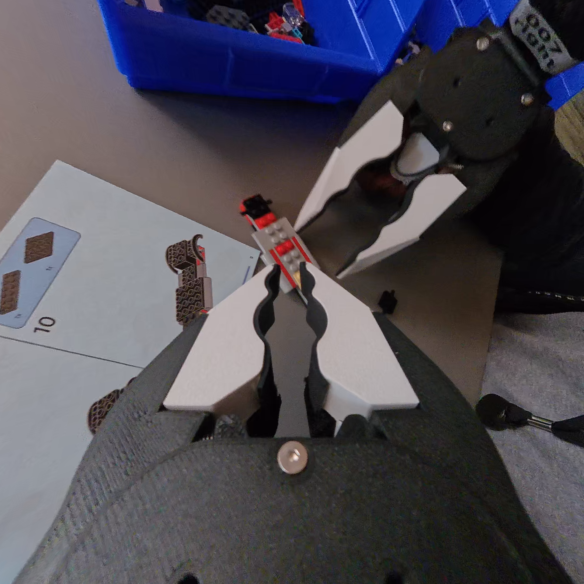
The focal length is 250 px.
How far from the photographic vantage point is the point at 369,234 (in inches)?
9.43

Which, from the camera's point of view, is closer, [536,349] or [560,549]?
[560,549]

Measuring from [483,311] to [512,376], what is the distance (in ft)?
0.269

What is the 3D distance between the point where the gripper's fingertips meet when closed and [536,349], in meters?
0.263

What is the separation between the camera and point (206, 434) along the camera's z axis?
0.199 feet

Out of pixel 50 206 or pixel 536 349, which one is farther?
pixel 536 349

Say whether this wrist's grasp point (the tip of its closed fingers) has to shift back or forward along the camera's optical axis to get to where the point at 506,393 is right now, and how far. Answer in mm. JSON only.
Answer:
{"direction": "forward", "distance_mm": 89}

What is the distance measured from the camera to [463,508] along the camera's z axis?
1.72 inches

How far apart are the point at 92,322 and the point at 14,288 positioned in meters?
0.036

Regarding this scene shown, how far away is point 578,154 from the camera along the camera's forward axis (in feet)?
7.859

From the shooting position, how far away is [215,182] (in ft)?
0.592

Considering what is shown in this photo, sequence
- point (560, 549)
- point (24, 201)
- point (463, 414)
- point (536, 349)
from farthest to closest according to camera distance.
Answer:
1. point (536, 349)
2. point (560, 549)
3. point (24, 201)
4. point (463, 414)

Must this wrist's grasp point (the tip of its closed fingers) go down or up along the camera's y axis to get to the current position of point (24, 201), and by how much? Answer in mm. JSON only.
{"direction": "up", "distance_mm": 32}

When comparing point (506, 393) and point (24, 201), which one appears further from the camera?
point (506, 393)

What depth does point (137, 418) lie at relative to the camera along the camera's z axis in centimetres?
6.1

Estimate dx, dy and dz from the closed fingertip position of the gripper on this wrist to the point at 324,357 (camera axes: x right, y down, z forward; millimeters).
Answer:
(10, 37, -75)

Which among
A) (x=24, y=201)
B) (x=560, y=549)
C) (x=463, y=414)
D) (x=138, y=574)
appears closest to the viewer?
(x=138, y=574)

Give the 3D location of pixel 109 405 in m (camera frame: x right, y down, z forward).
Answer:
(-0.094, 0.059, 0.126)

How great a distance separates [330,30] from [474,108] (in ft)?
0.591

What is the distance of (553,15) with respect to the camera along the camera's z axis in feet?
0.339

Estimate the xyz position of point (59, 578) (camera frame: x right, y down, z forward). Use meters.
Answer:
(-0.035, 0.043, 0.037)

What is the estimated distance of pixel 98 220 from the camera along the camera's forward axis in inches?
5.59

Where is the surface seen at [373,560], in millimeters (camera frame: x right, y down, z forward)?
(13, 42, 38)

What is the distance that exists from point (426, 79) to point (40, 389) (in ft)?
0.878

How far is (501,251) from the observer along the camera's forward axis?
1.146 feet

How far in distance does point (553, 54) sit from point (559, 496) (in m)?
0.267

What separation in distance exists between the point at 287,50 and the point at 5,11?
0.548ft
